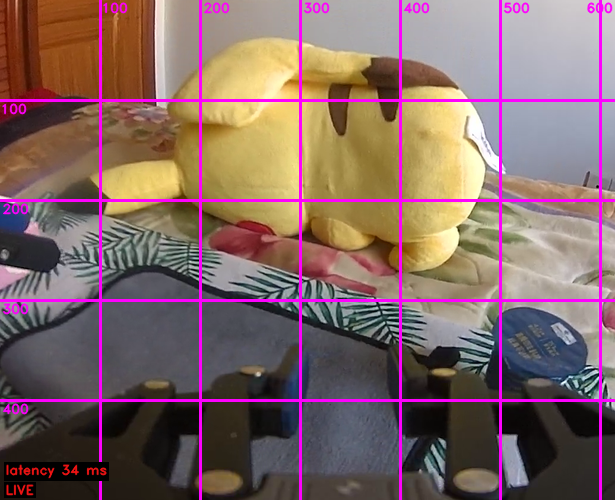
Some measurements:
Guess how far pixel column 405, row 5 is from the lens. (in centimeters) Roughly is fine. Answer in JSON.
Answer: {"value_cm": 125}
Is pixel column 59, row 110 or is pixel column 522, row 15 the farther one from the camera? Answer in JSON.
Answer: {"value": "pixel column 522, row 15"}
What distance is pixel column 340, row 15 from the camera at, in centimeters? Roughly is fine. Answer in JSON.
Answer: {"value_cm": 136}
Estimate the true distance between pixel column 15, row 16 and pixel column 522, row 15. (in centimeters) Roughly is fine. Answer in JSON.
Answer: {"value_cm": 137}
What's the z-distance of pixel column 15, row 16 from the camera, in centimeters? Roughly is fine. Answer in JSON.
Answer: {"value_cm": 67}
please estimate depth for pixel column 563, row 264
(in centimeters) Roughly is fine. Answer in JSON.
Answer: {"value_cm": 49}
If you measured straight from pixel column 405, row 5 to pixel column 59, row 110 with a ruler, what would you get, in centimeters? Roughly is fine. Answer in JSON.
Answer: {"value_cm": 108}
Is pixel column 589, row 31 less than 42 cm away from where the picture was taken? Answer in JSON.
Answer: {"value": false}
